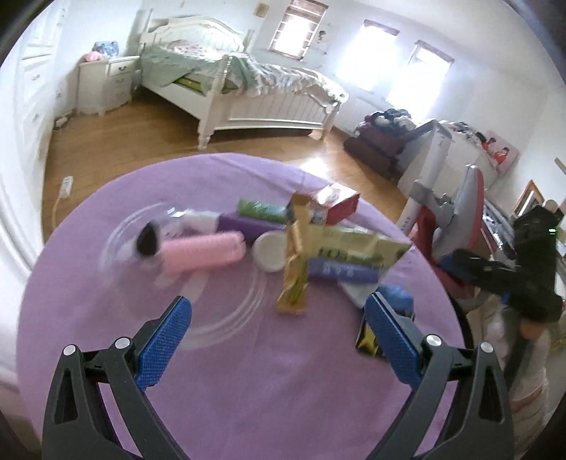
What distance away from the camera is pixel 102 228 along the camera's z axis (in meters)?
0.162

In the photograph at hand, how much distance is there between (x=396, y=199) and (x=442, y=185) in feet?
1.947

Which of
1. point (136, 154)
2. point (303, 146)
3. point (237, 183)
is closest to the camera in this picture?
point (237, 183)

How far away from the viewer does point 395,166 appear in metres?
2.631

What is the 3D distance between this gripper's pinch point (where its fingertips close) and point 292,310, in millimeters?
65

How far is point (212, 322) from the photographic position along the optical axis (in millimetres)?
155

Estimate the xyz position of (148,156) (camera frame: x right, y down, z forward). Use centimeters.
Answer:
(-85.2, -52.6, 117.6)

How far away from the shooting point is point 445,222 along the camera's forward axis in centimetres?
62.6

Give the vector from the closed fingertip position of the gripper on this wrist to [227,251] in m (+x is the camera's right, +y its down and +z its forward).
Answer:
(-0.044, -0.023, 0.054)

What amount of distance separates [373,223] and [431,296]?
15.8 centimetres

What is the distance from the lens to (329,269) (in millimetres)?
214

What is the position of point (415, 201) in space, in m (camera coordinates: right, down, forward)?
(0.562, -0.148, 0.766)

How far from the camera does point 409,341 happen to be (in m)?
0.065

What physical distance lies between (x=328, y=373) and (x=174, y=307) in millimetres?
138

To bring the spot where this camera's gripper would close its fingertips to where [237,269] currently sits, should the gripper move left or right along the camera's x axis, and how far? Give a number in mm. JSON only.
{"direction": "left", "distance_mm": 38}

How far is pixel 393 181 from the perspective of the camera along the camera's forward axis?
8.823ft

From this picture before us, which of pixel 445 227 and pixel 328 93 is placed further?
pixel 328 93

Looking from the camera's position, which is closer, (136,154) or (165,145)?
(136,154)

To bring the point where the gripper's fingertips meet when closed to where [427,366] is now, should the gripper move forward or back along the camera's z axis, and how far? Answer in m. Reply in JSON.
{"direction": "back", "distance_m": 0.078}

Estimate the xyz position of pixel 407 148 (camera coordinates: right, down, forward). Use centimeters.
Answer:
(178.3, -123.7, 248.2)

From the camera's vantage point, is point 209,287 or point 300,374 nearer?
point 300,374

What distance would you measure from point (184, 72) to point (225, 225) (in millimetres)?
1884

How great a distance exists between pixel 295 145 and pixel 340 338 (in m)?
2.200

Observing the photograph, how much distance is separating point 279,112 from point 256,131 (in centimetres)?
35.1

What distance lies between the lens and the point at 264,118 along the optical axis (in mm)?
1679

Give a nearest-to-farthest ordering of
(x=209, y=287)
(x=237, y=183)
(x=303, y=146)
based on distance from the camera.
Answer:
(x=209, y=287), (x=237, y=183), (x=303, y=146)

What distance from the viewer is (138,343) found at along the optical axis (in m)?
0.065
